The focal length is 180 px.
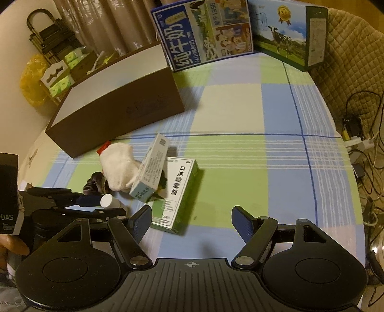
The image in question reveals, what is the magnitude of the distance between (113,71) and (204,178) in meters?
0.469

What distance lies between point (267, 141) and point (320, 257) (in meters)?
0.276

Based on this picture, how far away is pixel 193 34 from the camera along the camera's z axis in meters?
0.423

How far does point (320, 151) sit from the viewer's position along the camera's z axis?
0.259 metres

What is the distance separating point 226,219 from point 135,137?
0.277 meters

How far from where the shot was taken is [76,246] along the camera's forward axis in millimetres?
57

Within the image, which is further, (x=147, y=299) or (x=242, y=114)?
(x=242, y=114)

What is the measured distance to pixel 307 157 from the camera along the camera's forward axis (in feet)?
0.856

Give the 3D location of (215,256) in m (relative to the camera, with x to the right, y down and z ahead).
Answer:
(0.032, 0.121, 0.218)

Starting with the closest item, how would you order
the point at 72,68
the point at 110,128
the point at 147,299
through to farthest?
the point at 147,299 < the point at 110,128 < the point at 72,68

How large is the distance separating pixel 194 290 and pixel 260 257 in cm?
3.0

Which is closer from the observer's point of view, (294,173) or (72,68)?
(294,173)

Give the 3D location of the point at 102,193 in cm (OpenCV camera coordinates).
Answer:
(-16.4, 5.0, 29.7)

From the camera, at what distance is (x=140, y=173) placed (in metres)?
0.250

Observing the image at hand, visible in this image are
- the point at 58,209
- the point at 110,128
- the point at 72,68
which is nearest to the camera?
the point at 58,209

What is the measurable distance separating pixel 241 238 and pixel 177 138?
230 mm

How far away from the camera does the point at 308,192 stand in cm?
22.9

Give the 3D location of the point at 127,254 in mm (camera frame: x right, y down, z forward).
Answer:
(-25, 34, 60)

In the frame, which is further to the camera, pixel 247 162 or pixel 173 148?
pixel 173 148

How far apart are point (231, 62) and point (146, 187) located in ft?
1.564

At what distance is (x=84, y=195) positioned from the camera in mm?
247

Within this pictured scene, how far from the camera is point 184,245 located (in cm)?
23.7

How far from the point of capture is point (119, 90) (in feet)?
1.033
